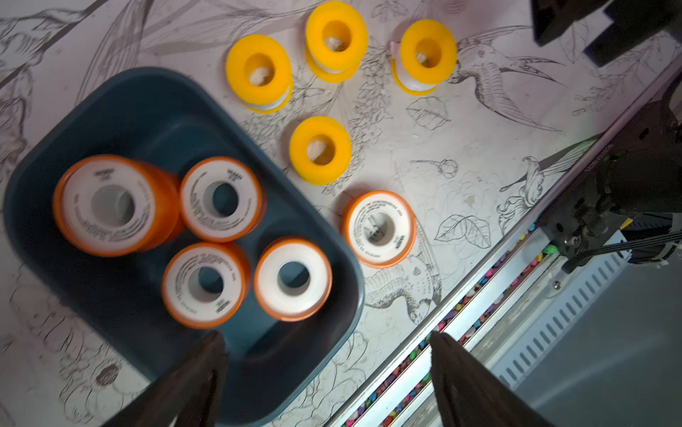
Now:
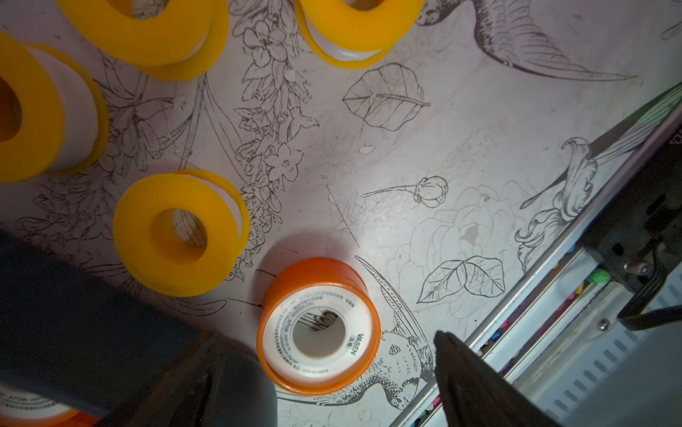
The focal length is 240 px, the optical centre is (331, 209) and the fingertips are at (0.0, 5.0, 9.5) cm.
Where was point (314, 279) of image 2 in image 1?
[382, 192]
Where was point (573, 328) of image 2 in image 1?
[536, 284]
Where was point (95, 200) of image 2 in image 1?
[270, 130]
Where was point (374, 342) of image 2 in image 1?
[410, 243]
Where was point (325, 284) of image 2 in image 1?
[389, 194]
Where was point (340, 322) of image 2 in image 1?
[391, 228]
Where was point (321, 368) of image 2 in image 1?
[376, 252]
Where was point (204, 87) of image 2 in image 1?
[341, 88]
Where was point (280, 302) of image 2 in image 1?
[363, 199]
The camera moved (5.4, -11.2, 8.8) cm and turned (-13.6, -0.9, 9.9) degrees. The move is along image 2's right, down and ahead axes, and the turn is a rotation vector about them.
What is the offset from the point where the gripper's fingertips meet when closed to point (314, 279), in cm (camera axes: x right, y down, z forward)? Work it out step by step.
In image 1: (382, 192)
Lens distortion: small
Corrected for the turn = (382, 192) rotated by (13.6, 0.9, -9.9) degrees = (380, 123)
Disparity in y = 123 - 279 = -156 px
Pixels from centre = 123 - 209 = -86 px
Depth = (focal length * move down - pixels from centre * move ahead) / disparity = (240 * (-11.2) - (-86) * 8.8) / (-156) = (-2688 - (-756.8)) / (-156) = -1931.2 / (-156) = 12.4 cm
Right of the camera ≈ -0.9 cm
Down from the camera ≈ 3.4 cm
From the fingertips = (right, down, depth) - fingertips = (-0.9, 3.4, 12.4) - (0.0, 5.0, 9.5) = (-0.9, -1.6, 2.9) cm
Between the fingers? no
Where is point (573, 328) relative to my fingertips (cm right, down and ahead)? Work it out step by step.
In image 1: (536, 284)
Lens distortion: small
Corrected for the turn = (536, 284) rotated by (13.6, 0.9, -9.9) degrees = (542, 190)
Disparity in y = 190 - 328 = -138 px
Pixels from centre = 190 - 209 = -19 px
Depth = (focal length * move down - pixels from centre * move ahead) / disparity = (240 * (-11.2) - (-19) * 8.8) / (-138) = (-2688 - (-167.2)) / (-138) = -2520.8 / (-138) = 18.3 cm
Right of the camera ≈ 18.6 cm
Down from the camera ≈ 8.5 cm
From the fingertips = (right, down, depth) - fingertips = (18.6, 8.5, 18.3) - (0.0, 5.0, 9.5) = (18.6, 3.5, 8.8) cm
Between the fingers? no
